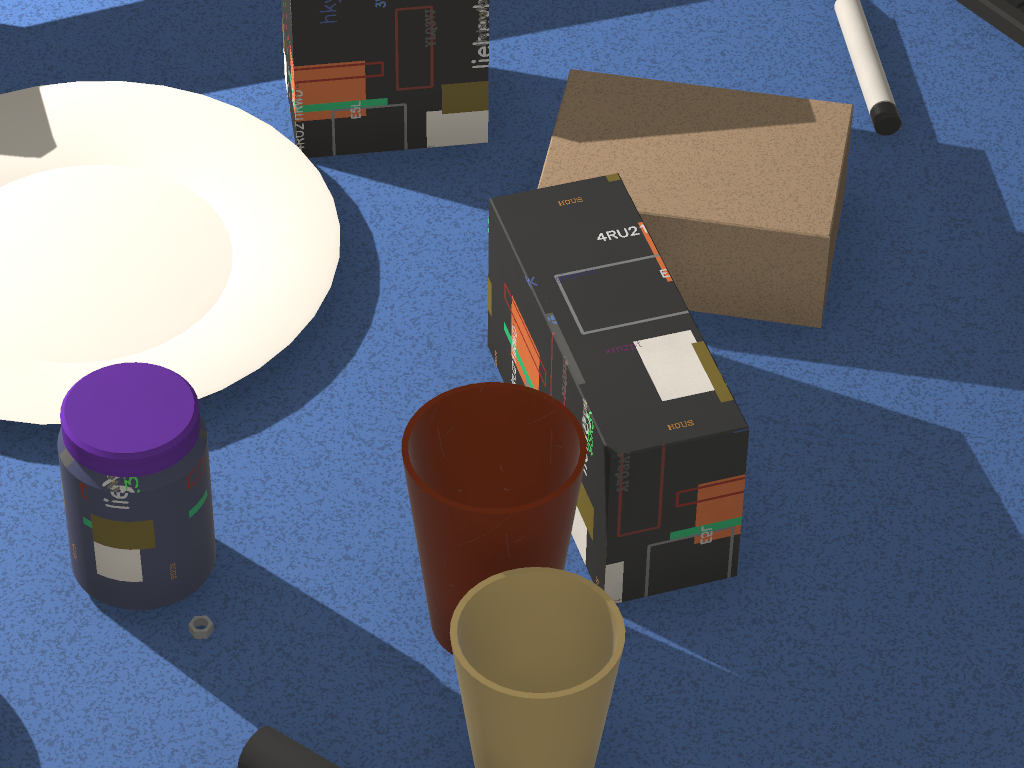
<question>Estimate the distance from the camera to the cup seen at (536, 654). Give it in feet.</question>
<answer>4.8</answer>
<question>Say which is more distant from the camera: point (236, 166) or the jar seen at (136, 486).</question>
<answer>point (236, 166)</answer>
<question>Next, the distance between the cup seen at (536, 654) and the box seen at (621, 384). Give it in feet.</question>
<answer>0.4</answer>
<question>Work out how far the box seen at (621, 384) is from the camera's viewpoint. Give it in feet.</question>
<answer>4.9</answer>
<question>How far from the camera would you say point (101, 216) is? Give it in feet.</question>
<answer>5.6</answer>
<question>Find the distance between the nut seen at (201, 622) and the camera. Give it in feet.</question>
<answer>5.0</answer>
